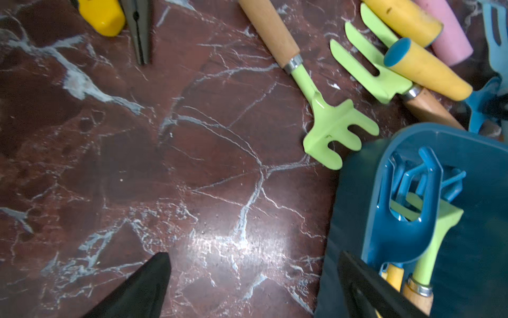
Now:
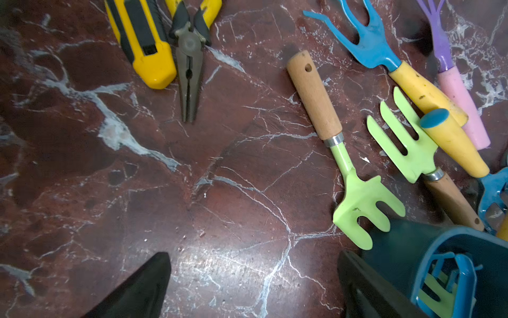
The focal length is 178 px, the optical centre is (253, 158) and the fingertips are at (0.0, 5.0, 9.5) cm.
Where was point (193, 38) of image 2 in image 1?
out of view
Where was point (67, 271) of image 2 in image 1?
[56, 211]
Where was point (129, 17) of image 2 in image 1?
out of view
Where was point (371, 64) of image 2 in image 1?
out of view
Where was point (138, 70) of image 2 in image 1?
[84, 15]
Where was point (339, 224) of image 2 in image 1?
[311, 152]
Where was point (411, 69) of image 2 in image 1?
out of view
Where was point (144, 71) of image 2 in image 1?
[90, 15]
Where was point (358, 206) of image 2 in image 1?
[330, 133]
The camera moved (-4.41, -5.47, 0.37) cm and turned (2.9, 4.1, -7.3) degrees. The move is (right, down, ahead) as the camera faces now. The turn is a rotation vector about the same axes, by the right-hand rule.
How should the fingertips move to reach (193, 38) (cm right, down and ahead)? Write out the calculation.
Match in image 1: out of view, so can't triangulate
Depth by eye ≈ 14.9 cm
Right of the camera ≈ -5.0 cm
Down from the camera ≈ -9.4 cm
From the fingertips = (right, down, depth) − fingertips = (-5.0, -9.4, 14.9) − (0.0, 5.0, 9.5) = (-5.0, -14.4, 5.4) cm
Between the fingers? no
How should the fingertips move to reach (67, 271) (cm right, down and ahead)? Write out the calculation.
Match in image 1: (56, 211)
Lens distortion: small
With the camera's turn undone = (56, 211) rotated by (-2.9, -4.1, 7.3) degrees = (16, 197)
Disparity in y = 197 − 271 = -74 px
Pixels from centre = 197 − 158 = 39 px
Depth = (focal length × move down − pixels from centre × move ahead) ÷ disparity = (178 × (-5.47) − 39 × 0.37) ÷ (-74) = (-973.66 − 14.43) ÷ (-74) = -988.09 ÷ (-74) = 13.4 cm
Right of the camera ≈ -14.1 cm
Down from the camera ≈ 8.0 cm
From the fingertips = (right, down, depth) − fingertips = (-14.1, 8.0, 13.4) − (0.0, 5.0, 9.5) = (-14.1, 3.0, 3.9) cm
Between the fingers? no
